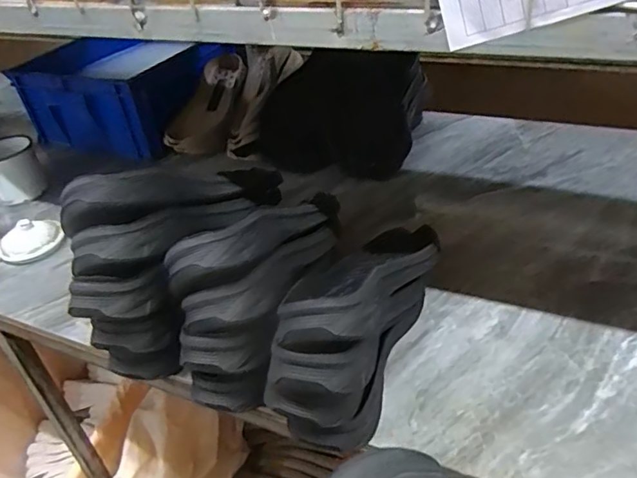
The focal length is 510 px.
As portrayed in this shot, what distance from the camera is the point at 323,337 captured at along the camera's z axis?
422 mm

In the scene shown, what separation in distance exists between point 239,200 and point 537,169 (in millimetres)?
556

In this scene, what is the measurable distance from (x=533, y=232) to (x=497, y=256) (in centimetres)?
8.7

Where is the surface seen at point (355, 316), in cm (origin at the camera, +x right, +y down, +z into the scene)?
(3.1, 6.5, 42.9)

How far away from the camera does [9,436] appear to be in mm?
1354

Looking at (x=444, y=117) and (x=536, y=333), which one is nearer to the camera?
(x=536, y=333)

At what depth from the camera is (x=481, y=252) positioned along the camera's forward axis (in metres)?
0.728

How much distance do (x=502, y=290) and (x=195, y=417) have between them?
0.730m

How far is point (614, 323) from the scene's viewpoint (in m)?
0.609

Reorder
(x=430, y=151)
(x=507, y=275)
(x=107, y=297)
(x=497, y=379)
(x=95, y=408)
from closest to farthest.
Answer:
1. (x=107, y=297)
2. (x=497, y=379)
3. (x=507, y=275)
4. (x=430, y=151)
5. (x=95, y=408)

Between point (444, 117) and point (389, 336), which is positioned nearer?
point (389, 336)

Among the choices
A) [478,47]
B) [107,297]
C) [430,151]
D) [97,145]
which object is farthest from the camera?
[97,145]

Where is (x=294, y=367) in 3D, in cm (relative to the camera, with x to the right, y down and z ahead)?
(-2.0, 10.8, 43.3)

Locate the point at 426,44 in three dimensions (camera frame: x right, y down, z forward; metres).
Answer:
(0.079, -0.143, 0.378)

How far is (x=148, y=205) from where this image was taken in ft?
1.755

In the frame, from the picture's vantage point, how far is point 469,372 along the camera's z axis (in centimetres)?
57.4

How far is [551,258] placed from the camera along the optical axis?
2.333 feet

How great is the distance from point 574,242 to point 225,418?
859 millimetres

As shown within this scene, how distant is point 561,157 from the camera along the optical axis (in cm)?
93.2

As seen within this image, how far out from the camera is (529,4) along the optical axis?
0.335m

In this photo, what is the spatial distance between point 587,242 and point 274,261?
1.537 feet

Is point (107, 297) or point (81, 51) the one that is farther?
point (81, 51)

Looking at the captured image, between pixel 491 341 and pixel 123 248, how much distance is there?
1.390ft
